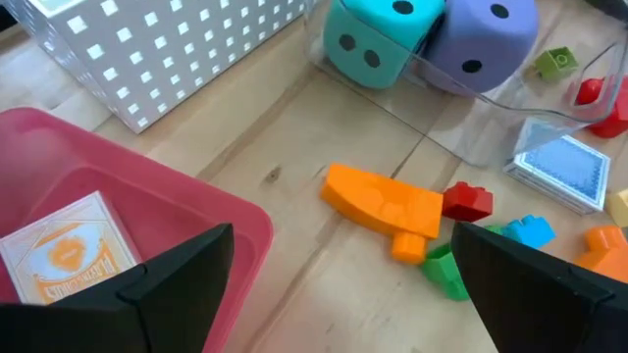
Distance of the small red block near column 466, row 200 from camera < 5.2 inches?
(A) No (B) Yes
A
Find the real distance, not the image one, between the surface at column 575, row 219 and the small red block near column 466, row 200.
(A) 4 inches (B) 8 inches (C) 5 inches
C
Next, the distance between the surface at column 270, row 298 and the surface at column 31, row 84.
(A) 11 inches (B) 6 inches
A
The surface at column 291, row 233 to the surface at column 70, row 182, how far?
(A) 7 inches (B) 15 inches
A
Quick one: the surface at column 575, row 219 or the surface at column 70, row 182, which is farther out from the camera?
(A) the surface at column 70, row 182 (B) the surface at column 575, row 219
B
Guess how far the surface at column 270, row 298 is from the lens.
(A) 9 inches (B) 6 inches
A
